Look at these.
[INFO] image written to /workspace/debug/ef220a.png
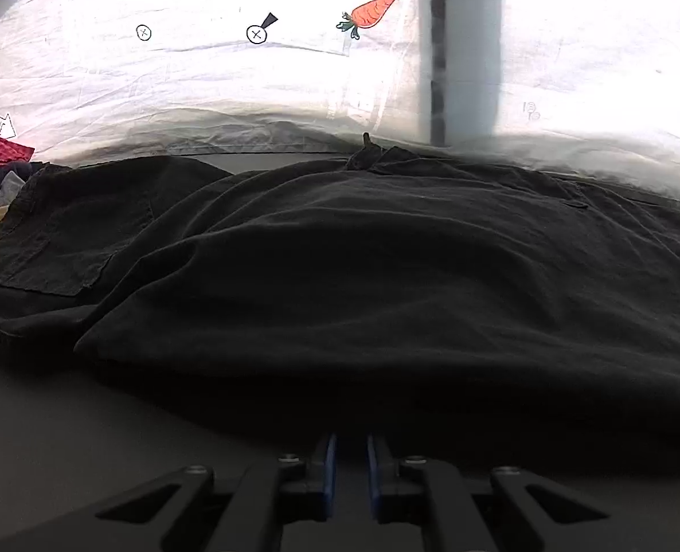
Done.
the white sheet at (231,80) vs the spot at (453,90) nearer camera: the spot at (453,90)
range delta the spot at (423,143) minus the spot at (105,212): 8.7 cm
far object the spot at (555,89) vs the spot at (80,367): the spot at (555,89)
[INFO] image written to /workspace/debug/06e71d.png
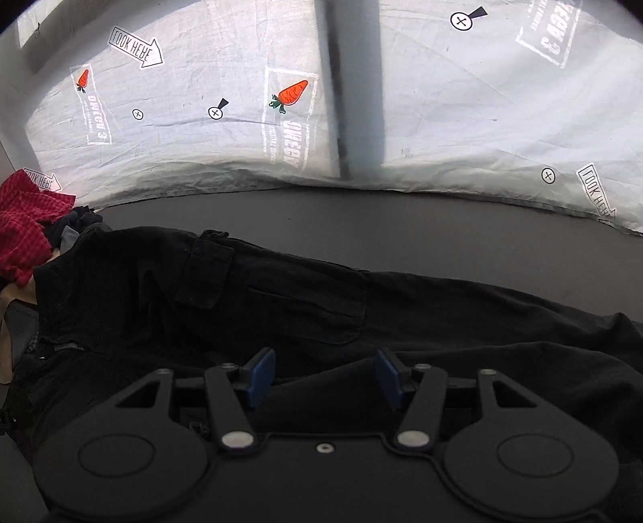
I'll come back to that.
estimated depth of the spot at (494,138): 36.9 cm
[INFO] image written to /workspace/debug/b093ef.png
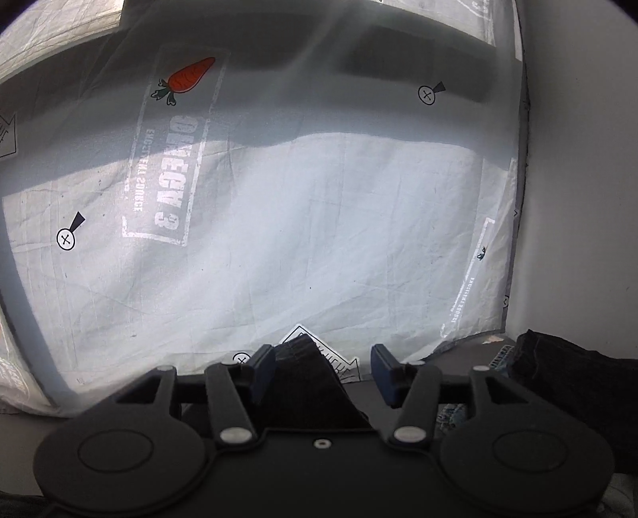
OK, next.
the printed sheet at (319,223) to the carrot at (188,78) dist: 23.6 cm
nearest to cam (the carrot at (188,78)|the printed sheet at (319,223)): the carrot
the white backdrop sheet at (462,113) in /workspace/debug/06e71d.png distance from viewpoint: 35.0 cm
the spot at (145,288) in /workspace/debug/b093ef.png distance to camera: 31.5 cm
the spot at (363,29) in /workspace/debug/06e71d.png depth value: 28.8 cm
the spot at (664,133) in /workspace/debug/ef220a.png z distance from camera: 33.6 cm
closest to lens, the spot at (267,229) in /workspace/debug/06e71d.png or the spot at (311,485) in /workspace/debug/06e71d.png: the spot at (311,485) in /workspace/debug/06e71d.png
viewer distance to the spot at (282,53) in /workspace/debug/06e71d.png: 33.2 cm
